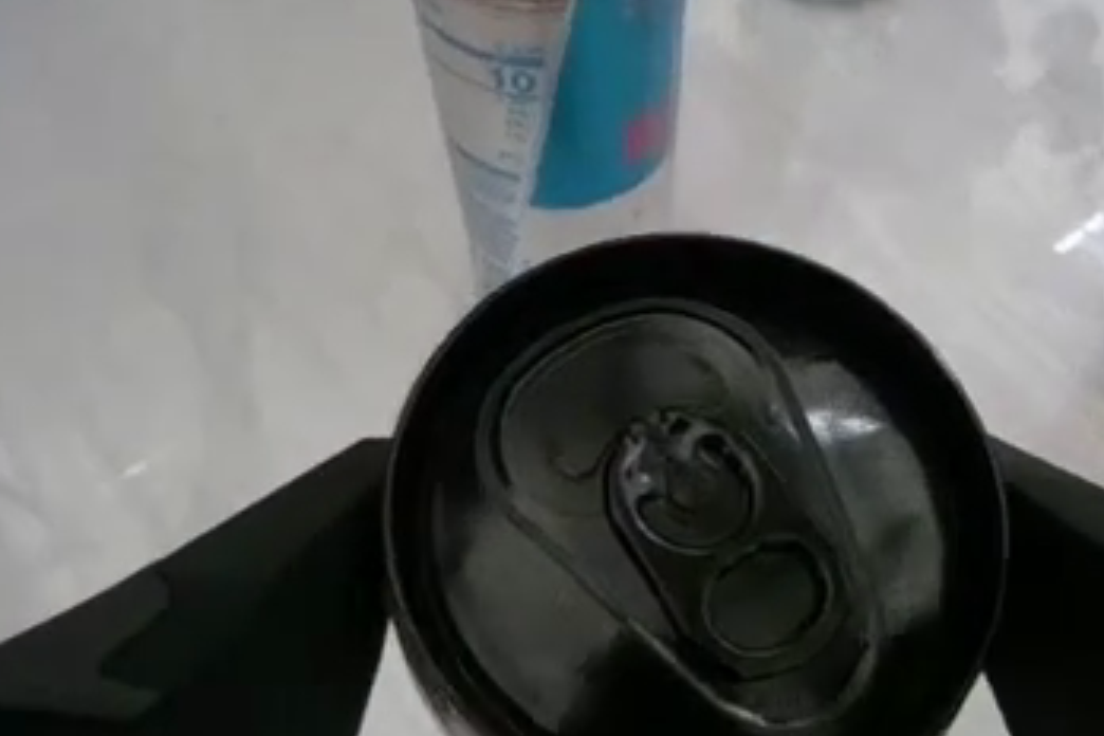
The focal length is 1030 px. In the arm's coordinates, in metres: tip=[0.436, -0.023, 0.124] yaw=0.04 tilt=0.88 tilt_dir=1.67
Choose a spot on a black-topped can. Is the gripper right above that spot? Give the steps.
Black-topped can: at (686, 515)
Going straight down, the gripper lands at: (662, 481)
Gap right in the image ≈ 0.002 m
Gap up in the image ≈ -0.009 m
Image right, in the arm's axes = (cos(yaw), sin(yaw)) = (cos(0.04), sin(0.04)) = (0.999, 0.040)
Image up, in the arm's axes = (-sin(yaw), cos(yaw)) = (-0.040, 0.999)
Move = gap right * image right + gap up * image up = 0.002 * (0.999, 0.040) + (-0.009) * (-0.040, 0.999) = (0.002, -0.009) m
Target = tip + move = (0.436, -0.023) + (0.002, -0.009) = (0.438, -0.032) m
Distance to move = sqrt(0.002^2 + (-0.009)^2) = 0.009 m
Lined up (within 0.02 m)? 0.009 < 0.02, so yes
